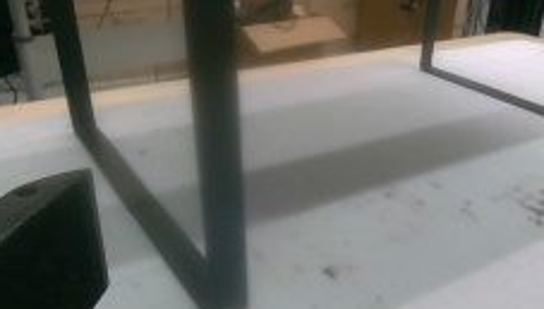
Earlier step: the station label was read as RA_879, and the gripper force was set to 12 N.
camera-to-pixel (97, 116) minus camera-to-stand @ (216, 123)?
Answer: About 8.4 in
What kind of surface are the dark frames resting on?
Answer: A white, smudged tabletop
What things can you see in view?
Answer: I can see dark rectangular frames on a white surface, a black angular part at the left edge, and an open cardboard box in the background.
what is distance between pixel (487, 152) and the stand @ (216, 123)
Answer: About 9.2 in
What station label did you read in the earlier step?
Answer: The station label I read was RA_879.
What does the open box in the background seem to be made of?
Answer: Brown cardboard
